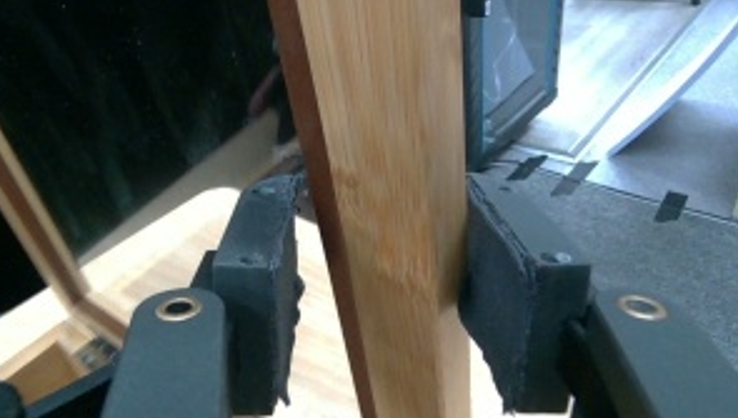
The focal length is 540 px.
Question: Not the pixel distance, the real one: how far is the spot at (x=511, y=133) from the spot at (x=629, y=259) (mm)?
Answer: 576 millimeters

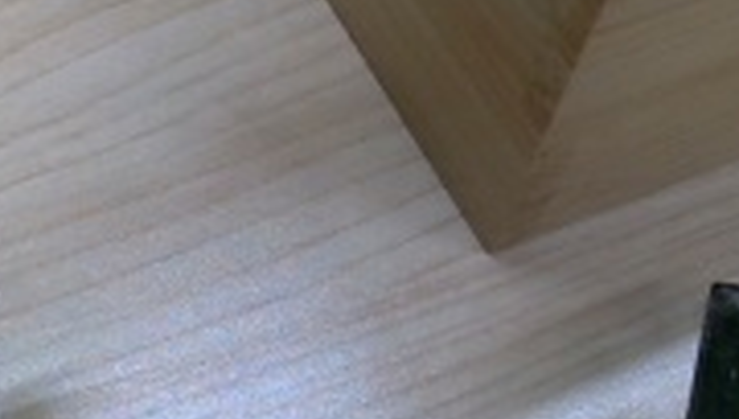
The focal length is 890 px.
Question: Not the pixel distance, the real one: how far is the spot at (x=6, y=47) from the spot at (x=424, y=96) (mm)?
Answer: 61 millimeters

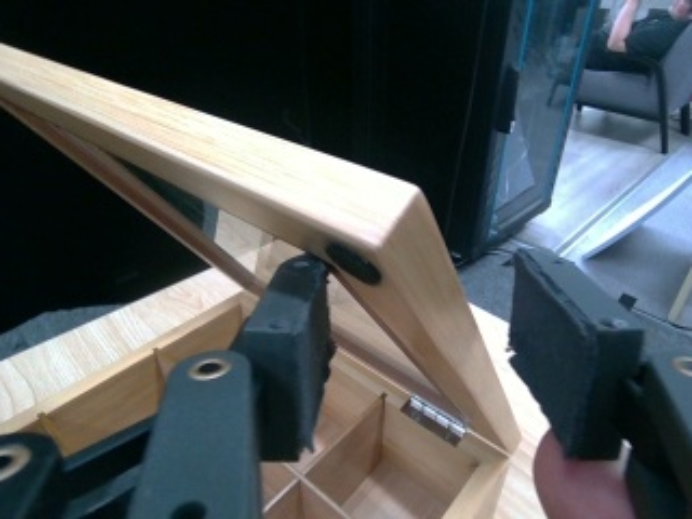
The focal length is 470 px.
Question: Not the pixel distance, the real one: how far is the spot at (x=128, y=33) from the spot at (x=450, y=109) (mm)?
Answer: 790 millimeters

